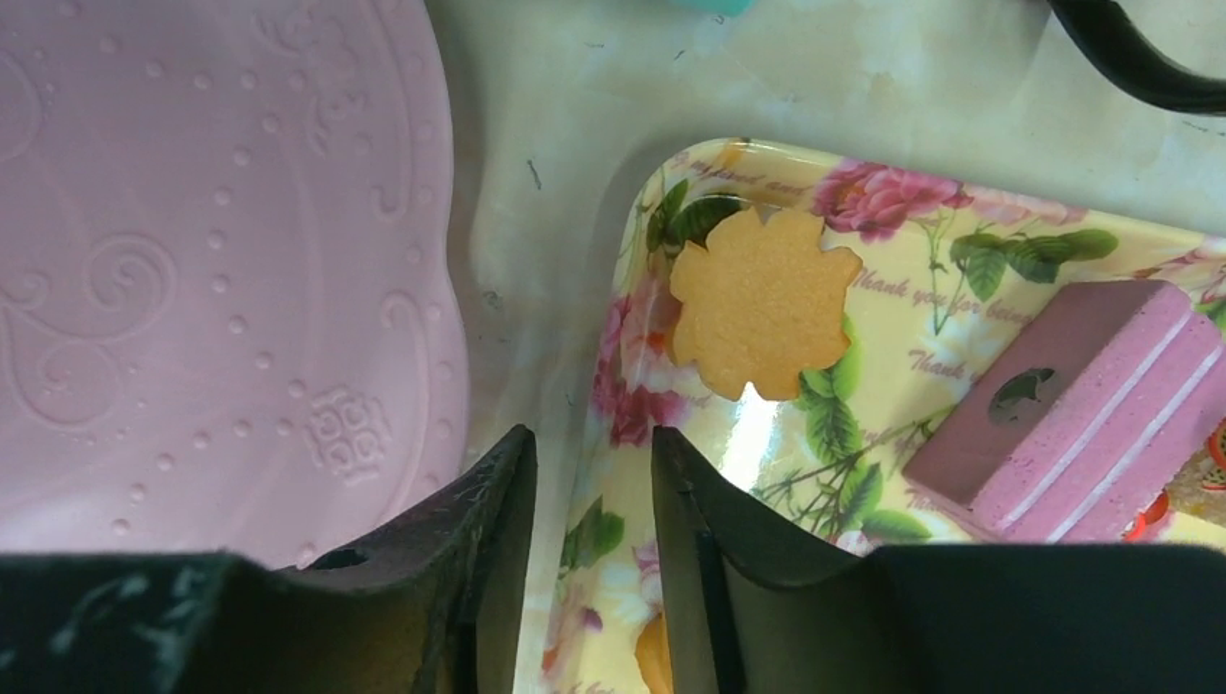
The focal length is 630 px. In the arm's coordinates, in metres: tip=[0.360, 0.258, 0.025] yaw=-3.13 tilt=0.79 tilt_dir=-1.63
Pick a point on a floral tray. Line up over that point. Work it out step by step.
Floral tray: pixel (972, 249)
Spot straight below the gripper: (596, 436)
Offset right in the picture ≈ 0.094 m
Offset up in the picture ≈ 0.045 m
Picture right, in the arm's axes = (cos(yaw), sin(yaw)) = (cos(-3.13), sin(-3.13)) = (-1.000, -0.012)
Picture up, in the arm's axes = (-sin(yaw), cos(yaw)) = (0.012, -1.000)
Move = offset right * picture right + offset up * picture up = 0.094 * (-1.000, -0.012) + 0.045 * (0.012, -1.000) = (-0.093, -0.046) m
Target = tip + move = (0.360, 0.258) + (-0.093, -0.046) = (0.267, 0.212) m
Distance to move = sqrt((-0.093)^2 + (-0.046)^2) = 0.104 m
Lined up before the move (within 0.02 m)? 0.104 >= 0.02, so no
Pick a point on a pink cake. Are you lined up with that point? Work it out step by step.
Pink cake: pixel (1092, 411)
Spot straight below the gripper: (596, 436)
Offset right in the picture ≈ 0.104 m
Offset up in the picture ≈ 0.009 m
Picture right, in the arm's axes = (cos(yaw), sin(yaw)) = (cos(-3.13), sin(-3.13)) = (-1.000, -0.012)
Picture up, in the arm's axes = (-sin(yaw), cos(yaw)) = (0.012, -1.000)
Move = offset right * picture right + offset up * picture up = 0.104 * (-1.000, -0.012) + 0.009 * (0.012, -1.000) = (-0.104, -0.010) m
Target = tip + move = (0.360, 0.258) + (-0.104, -0.010) = (0.256, 0.248) m
Distance to move = sqrt((-0.104)^2 + (-0.010)^2) = 0.104 m
Lined up (within 0.02 m)? 0.104 >= 0.02, so no
